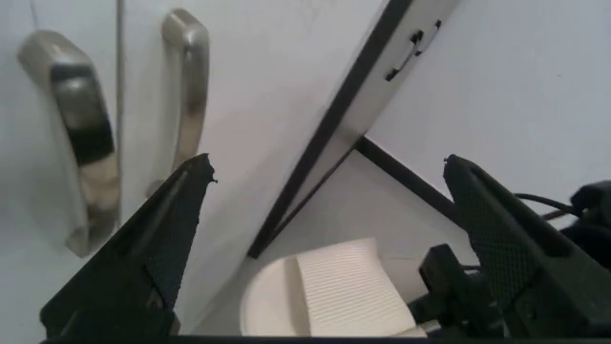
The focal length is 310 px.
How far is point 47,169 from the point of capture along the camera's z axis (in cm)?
13.7

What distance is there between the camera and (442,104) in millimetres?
1090

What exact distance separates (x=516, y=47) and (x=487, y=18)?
14.0cm

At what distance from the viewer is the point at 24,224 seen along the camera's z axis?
0.462 feet

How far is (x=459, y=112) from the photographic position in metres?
1.076

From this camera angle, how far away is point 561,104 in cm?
98.4

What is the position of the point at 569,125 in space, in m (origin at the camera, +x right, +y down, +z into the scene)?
(0.855, -0.166, 0.985)

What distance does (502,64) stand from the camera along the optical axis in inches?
40.19

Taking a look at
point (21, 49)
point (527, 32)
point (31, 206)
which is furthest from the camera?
point (527, 32)

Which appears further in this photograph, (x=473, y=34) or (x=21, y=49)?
(x=473, y=34)

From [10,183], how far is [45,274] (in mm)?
67

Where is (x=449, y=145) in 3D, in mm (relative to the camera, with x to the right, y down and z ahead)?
(546, -118, 1163)

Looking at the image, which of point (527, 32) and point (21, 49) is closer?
point (21, 49)

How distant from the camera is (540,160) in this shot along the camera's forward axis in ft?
3.510

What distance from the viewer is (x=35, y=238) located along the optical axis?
0.150 metres

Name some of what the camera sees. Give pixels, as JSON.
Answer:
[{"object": "handles", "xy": [81, 153]}]

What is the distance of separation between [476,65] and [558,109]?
0.300 metres

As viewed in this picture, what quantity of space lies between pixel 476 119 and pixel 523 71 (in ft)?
0.662
